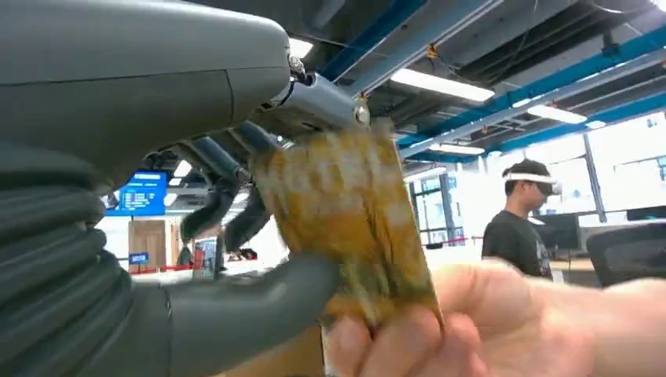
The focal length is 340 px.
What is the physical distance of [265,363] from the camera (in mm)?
706

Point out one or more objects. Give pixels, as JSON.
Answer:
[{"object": "yellowish patterned card", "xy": [346, 228]}]

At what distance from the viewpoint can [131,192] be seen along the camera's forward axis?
193.89 inches

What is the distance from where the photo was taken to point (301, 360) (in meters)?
0.74

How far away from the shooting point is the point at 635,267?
638 mm
